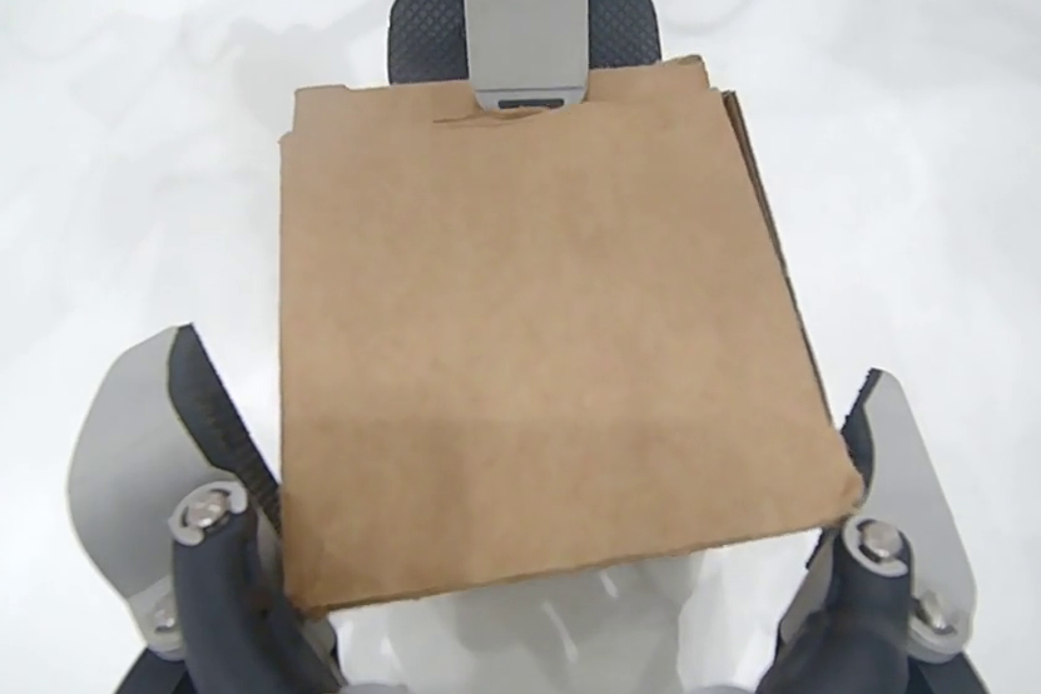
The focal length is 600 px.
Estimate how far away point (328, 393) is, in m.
0.088
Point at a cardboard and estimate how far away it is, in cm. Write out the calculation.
Position in the image: (543, 341)
Edge pixels: (281, 356), (783, 273)
Span in the image = √((783 − 281)² + (356 − 273)²) = 509 px
Real span ≈ 8.6 cm
Depth = focal length × real span / span in the image = 600 × 8.6 / 509 = 10.1 cm
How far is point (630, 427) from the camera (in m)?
0.090
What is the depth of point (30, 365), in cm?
17.6
